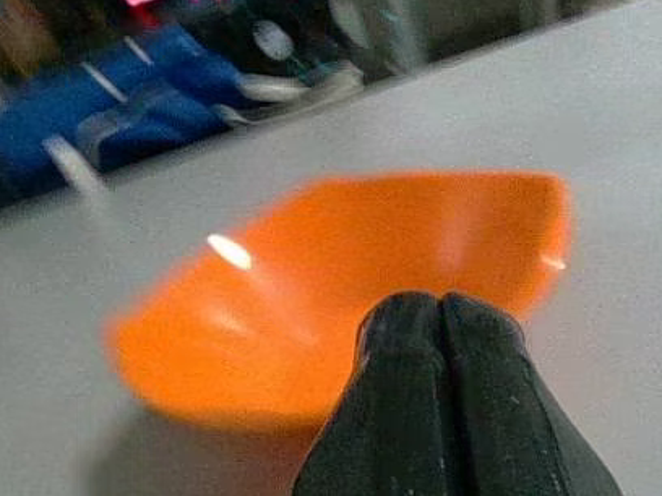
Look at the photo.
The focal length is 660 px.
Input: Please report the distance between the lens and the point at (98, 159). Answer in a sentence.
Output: The point at (98, 159) has a depth from the camera of 813 mm.
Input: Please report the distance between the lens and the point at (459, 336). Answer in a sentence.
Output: The point at (459, 336) has a depth from the camera of 79 mm.
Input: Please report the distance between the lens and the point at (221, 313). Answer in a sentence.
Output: The point at (221, 313) has a depth from the camera of 307 mm.
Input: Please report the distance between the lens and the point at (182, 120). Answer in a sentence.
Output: The point at (182, 120) has a depth from the camera of 847 mm.
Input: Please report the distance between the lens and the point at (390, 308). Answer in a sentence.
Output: The point at (390, 308) has a depth from the camera of 88 mm.
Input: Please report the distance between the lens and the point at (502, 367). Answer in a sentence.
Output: The point at (502, 367) has a depth from the camera of 72 mm.
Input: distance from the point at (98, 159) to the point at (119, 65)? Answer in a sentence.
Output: Measured point to point, the point at (98, 159) and the point at (119, 65) are 126 mm apart.
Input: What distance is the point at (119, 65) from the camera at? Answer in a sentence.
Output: The photo places the point at (119, 65) at a depth of 846 mm.
